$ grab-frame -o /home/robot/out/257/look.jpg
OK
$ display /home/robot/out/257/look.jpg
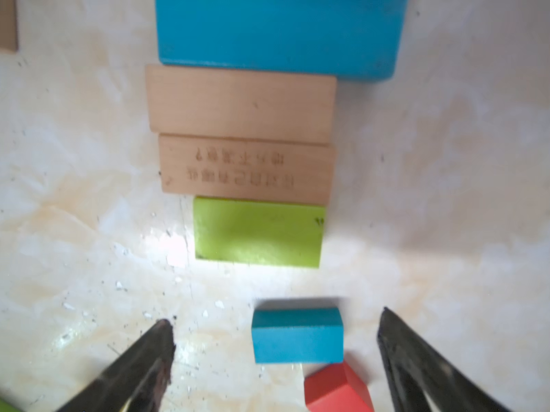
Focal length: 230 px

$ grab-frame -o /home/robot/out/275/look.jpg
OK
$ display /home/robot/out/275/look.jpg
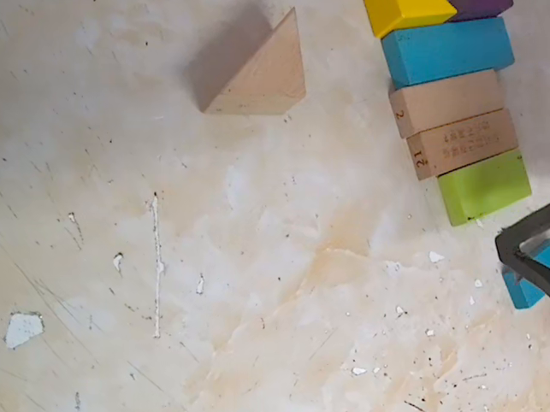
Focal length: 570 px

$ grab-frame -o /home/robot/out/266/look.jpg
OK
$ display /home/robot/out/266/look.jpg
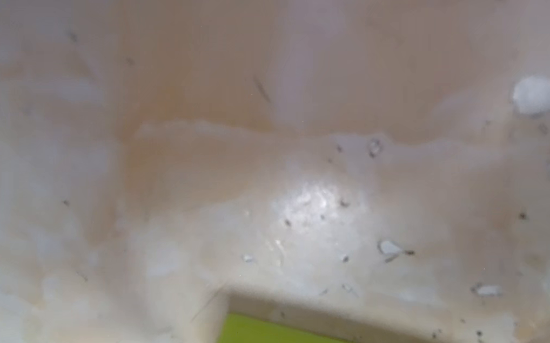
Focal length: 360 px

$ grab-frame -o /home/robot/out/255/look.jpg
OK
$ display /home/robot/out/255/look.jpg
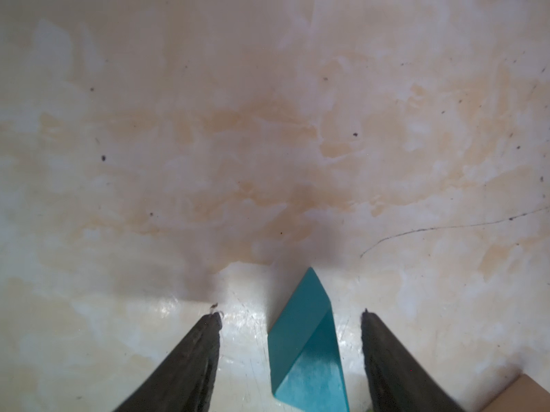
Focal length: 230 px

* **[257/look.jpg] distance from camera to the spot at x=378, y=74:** 86mm
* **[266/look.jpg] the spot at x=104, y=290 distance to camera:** 103mm
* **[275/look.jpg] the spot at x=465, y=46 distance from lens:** 336mm
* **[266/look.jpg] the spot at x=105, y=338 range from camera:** 114mm
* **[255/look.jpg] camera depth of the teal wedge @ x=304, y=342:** 86mm
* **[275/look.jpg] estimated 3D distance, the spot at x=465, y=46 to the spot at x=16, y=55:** 225mm
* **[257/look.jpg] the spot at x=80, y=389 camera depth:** 168mm
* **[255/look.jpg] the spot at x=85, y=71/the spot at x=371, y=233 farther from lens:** the spot at x=371, y=233
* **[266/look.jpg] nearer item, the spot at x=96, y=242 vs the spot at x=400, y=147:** the spot at x=400, y=147
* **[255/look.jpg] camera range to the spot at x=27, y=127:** 86mm
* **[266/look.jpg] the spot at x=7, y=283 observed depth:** 111mm
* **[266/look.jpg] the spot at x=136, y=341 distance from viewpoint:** 112mm
